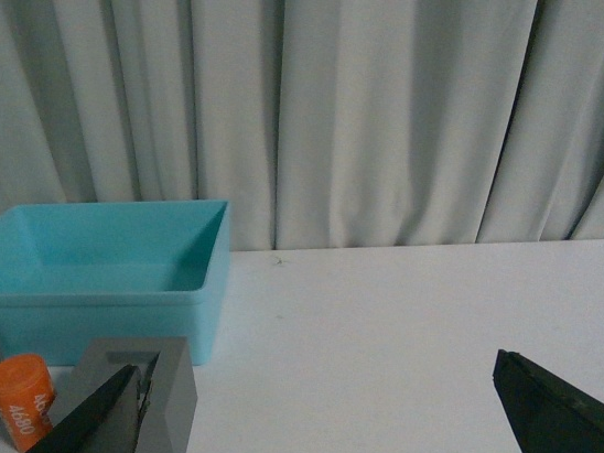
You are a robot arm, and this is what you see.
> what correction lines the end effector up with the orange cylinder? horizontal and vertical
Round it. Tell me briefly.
That's 21 centimeters to the left and 20 centimeters down.
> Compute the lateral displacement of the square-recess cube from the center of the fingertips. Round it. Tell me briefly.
9 centimeters to the left, roughly.
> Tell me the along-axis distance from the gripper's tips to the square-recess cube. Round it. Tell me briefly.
16 centimeters or so.
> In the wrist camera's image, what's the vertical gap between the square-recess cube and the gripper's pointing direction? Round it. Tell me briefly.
18 centimeters down in the wrist view.
